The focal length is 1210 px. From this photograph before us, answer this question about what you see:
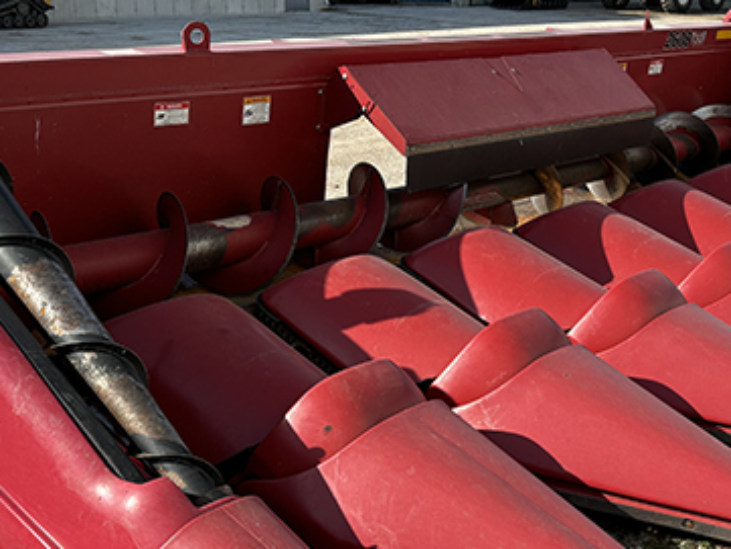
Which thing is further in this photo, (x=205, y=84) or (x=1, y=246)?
(x=205, y=84)

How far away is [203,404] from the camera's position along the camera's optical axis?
293 centimetres

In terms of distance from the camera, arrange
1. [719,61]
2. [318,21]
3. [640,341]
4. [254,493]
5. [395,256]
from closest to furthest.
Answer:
[254,493], [640,341], [395,256], [719,61], [318,21]

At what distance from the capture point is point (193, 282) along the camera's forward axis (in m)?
3.71

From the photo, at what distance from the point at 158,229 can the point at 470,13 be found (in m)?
21.7

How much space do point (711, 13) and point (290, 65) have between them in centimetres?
2408

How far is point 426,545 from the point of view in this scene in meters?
2.47

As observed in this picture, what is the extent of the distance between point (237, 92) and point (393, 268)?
2.72 feet

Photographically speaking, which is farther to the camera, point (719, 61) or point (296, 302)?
point (719, 61)

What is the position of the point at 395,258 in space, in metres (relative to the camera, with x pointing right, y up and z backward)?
(0.11, 0.05, -4.17)

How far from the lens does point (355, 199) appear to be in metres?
4.07

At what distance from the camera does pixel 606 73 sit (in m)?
5.01

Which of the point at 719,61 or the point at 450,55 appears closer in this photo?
the point at 450,55

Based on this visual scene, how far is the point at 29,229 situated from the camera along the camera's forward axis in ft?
8.66

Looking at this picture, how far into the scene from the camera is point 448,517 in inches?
97.7

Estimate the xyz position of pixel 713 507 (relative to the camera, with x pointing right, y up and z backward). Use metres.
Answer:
(0.83, -0.55, -2.81)

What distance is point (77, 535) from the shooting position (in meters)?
2.26

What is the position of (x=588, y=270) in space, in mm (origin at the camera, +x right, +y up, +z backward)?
(769, 13, -4166)

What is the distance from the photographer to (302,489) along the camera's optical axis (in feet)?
8.44

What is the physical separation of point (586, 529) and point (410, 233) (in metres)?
1.94

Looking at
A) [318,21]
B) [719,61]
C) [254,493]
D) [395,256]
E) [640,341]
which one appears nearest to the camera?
[254,493]

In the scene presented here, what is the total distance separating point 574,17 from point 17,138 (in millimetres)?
21133

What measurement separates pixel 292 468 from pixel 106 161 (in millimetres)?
1435
